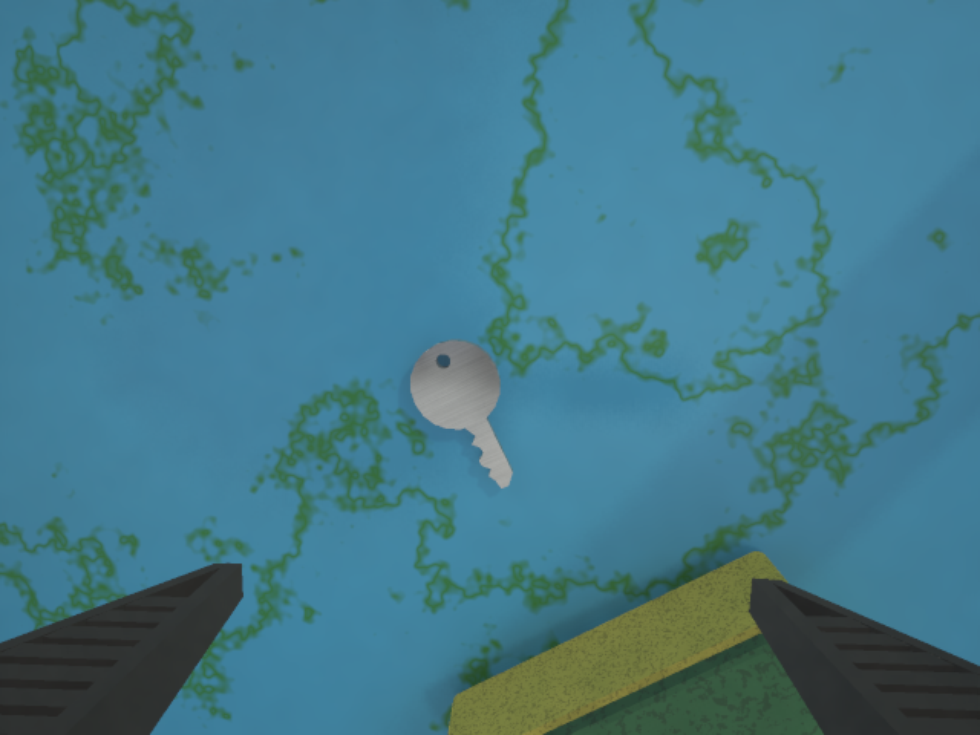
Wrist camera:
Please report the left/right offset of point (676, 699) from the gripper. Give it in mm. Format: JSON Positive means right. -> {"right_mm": 41}
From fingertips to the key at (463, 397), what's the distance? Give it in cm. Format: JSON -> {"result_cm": 8.5}
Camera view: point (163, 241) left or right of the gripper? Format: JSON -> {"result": "left"}
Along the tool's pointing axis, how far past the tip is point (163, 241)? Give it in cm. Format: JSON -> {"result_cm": 9.1}
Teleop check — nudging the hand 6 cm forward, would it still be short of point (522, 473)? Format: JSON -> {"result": true}
